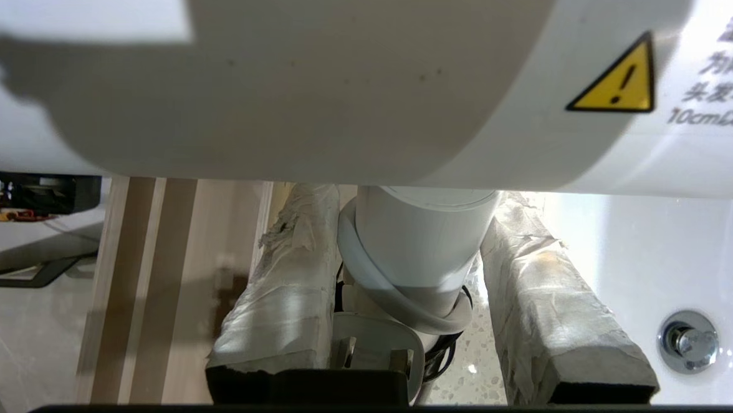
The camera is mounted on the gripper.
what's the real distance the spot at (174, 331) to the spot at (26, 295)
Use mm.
578 mm

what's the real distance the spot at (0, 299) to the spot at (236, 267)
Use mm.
720 mm

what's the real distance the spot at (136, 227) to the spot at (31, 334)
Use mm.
688 mm

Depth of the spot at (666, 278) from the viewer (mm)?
357 mm

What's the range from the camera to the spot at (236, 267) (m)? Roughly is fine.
0.74 m

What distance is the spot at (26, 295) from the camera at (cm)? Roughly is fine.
101 cm

